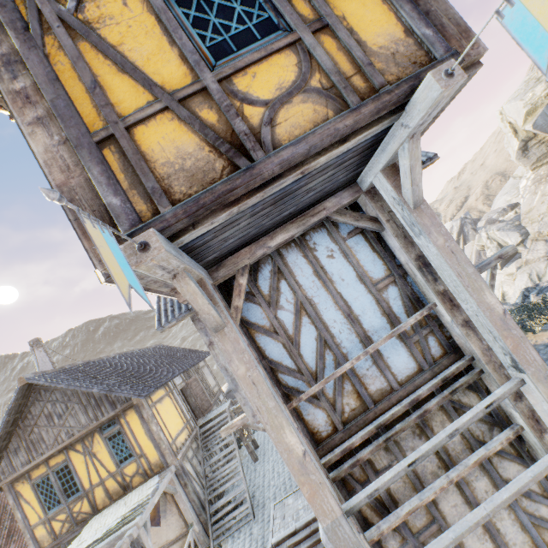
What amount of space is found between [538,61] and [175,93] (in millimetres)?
2605

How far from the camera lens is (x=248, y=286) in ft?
13.4

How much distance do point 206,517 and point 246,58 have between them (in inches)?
561

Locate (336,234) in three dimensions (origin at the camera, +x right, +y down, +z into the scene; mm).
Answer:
(967, -612, 4211)

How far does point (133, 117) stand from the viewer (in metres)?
2.35

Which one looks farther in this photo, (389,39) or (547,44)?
(389,39)

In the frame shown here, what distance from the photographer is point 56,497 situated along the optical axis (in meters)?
10.5

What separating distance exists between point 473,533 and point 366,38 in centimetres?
605

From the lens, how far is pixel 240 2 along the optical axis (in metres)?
2.60

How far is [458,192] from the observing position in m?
63.8

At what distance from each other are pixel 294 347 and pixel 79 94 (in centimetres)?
364

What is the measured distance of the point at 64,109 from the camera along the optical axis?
2334 mm

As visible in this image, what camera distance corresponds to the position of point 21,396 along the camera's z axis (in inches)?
413

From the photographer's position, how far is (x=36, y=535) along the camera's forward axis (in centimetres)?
1032

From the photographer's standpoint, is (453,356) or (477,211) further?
(477,211)

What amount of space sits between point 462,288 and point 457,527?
2.55 m

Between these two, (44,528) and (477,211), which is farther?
(477,211)

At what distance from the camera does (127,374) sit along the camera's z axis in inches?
503

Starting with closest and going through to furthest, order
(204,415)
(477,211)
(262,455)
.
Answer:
(262,455)
(204,415)
(477,211)

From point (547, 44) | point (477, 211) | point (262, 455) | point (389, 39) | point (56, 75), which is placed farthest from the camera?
point (477, 211)

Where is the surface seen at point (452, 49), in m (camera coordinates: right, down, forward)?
(1.66, -2.09, 2.54)

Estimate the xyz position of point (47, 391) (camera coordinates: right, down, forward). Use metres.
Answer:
(-9.00, 4.68, 10.88)

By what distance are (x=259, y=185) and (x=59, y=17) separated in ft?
7.95
